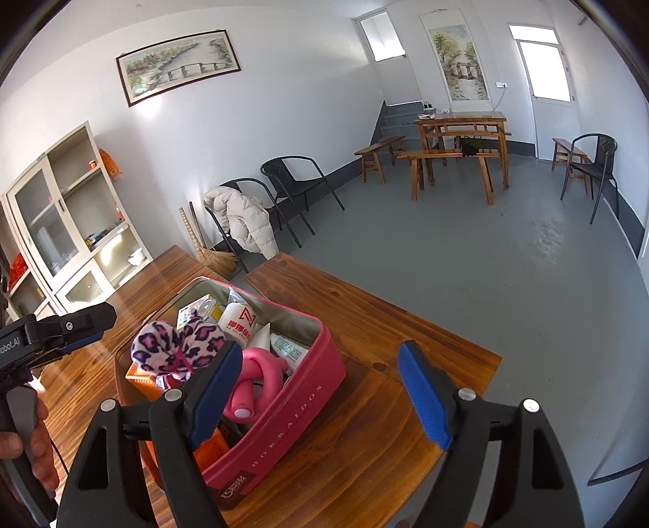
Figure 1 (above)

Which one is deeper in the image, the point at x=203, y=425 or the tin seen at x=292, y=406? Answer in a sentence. The tin seen at x=292, y=406, it's more distant.
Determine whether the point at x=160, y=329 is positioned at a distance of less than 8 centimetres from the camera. nope
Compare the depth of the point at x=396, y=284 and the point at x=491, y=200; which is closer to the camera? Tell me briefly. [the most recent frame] The point at x=396, y=284.
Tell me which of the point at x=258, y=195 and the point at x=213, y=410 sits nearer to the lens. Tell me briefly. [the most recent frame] Closer: the point at x=213, y=410
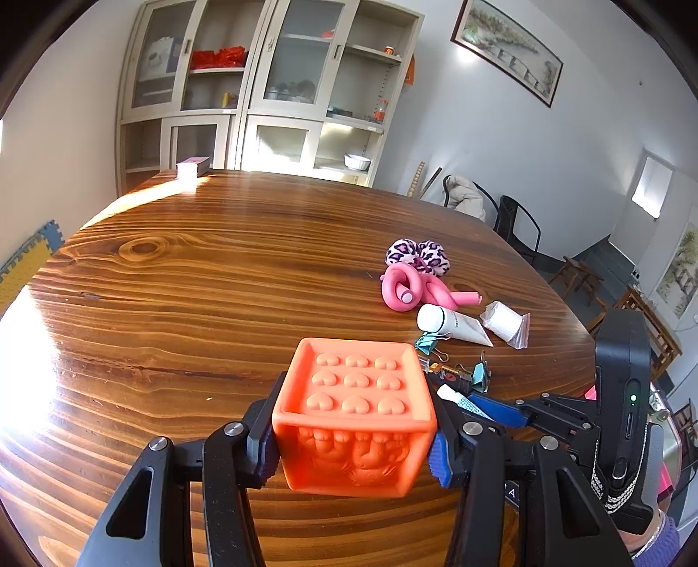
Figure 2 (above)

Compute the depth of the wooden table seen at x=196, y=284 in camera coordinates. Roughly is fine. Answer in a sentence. The depth is 25 centimetres.
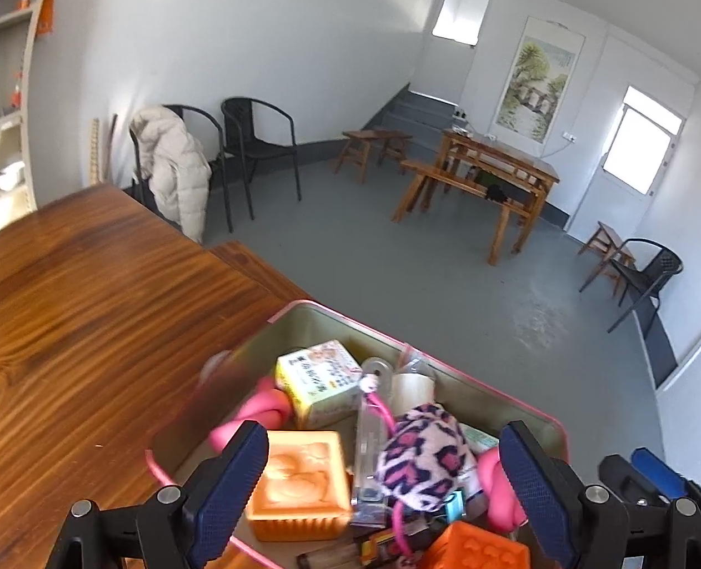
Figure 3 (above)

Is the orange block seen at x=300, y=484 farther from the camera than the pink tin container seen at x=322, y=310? nope
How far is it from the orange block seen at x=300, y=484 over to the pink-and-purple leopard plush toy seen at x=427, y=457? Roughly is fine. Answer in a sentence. I'd say 7 centimetres.
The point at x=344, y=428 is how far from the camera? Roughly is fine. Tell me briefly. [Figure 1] Around 16 centimetres.
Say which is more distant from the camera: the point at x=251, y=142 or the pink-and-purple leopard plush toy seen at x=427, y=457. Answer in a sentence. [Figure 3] The point at x=251, y=142 is deeper.
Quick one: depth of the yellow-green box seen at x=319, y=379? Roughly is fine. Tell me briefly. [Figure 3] 23 centimetres or so.
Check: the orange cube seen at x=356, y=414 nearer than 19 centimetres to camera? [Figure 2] yep
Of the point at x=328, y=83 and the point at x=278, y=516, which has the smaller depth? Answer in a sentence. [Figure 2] The point at x=278, y=516 sits closer.
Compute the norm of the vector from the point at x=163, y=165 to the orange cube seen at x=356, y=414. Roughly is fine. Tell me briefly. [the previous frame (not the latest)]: Roughly 175 centimetres.
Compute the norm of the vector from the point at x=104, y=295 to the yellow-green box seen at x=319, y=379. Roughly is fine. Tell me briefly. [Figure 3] roughly 28 centimetres
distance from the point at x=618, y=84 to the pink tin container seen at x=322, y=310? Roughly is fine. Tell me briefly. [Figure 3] Around 449 centimetres, point to point.
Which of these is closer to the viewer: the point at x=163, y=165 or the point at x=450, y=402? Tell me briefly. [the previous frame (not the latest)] the point at x=450, y=402
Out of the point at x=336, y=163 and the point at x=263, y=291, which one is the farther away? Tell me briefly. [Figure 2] The point at x=336, y=163, I'd say.
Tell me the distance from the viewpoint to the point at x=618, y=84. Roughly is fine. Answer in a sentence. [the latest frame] It's 254 centimetres away.
